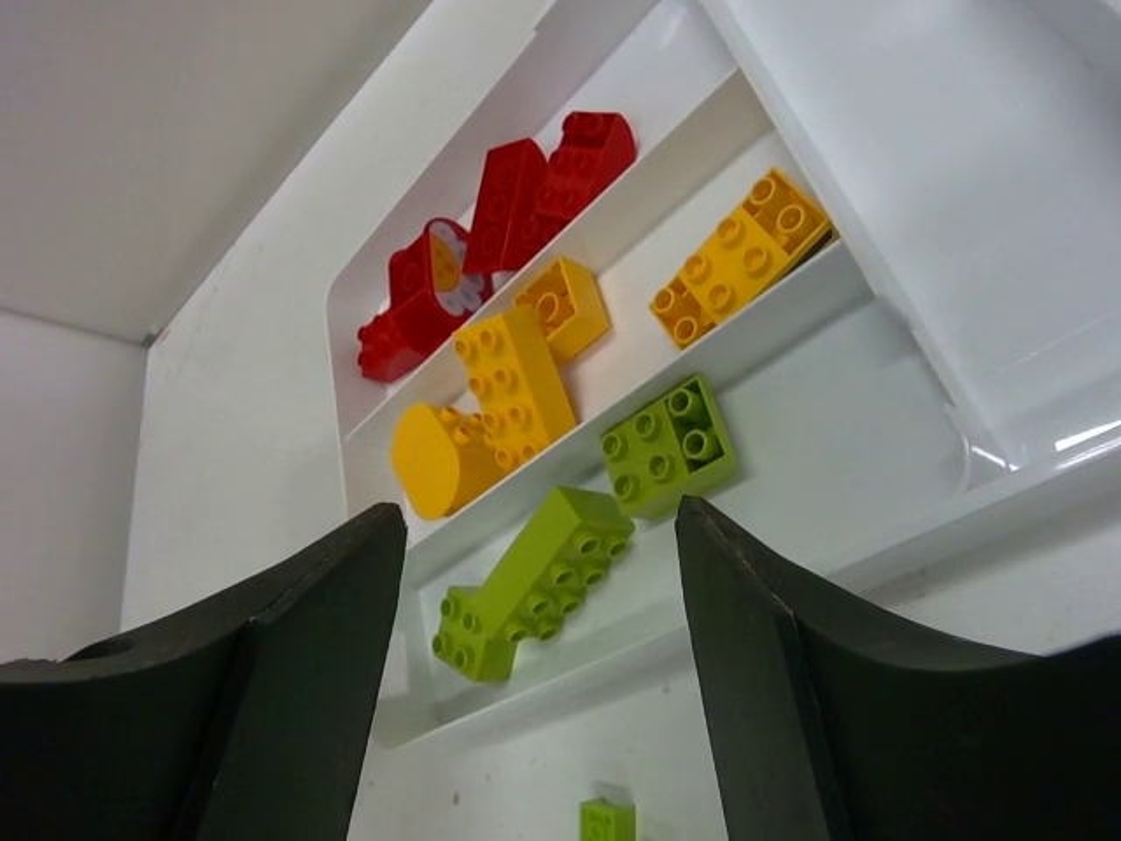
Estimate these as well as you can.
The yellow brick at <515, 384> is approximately 35 mm in width.
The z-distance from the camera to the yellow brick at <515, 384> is 269 mm.
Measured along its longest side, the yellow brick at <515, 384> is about 54 mm.
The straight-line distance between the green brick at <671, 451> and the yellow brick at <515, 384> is 70 mm.
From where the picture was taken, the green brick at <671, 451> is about 233 mm away.
